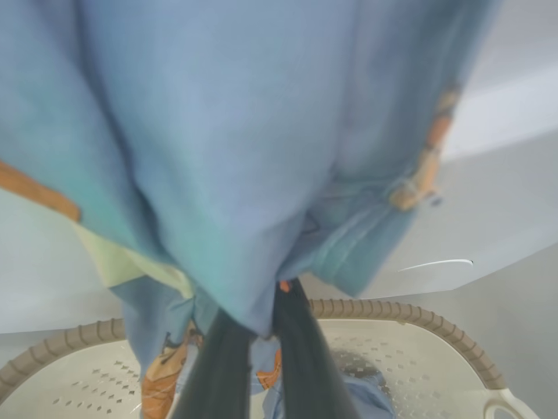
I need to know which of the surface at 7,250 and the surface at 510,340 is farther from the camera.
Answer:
The surface at 510,340.
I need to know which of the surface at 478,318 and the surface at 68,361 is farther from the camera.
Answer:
The surface at 478,318.
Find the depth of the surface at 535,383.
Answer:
About 12.8 inches.
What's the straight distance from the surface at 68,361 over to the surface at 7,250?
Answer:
About 2.5 inches.
